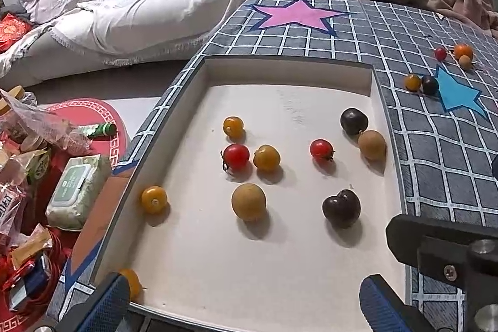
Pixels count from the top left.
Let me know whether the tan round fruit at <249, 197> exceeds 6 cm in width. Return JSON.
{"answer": false}
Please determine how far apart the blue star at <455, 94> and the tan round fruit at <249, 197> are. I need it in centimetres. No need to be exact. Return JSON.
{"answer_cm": 34}
